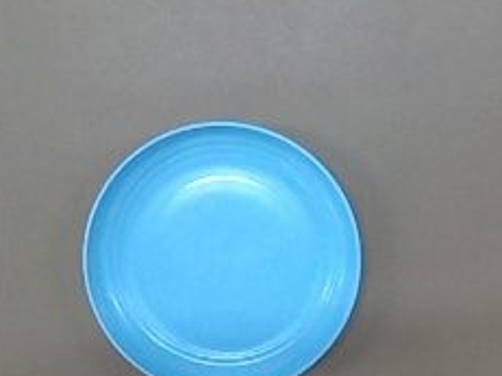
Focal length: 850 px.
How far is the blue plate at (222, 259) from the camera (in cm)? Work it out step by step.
Real size ~ 19.8 cm
Edge pixels: (83, 259), (361, 259)
Size in pixels = 361 - 83 = 278 px
Depth = focal length * real size / size in pixels = 850 * 19.8 / 278 = 60.5 cm
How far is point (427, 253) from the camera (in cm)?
62.3
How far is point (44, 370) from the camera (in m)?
0.629
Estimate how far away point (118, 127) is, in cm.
61.5
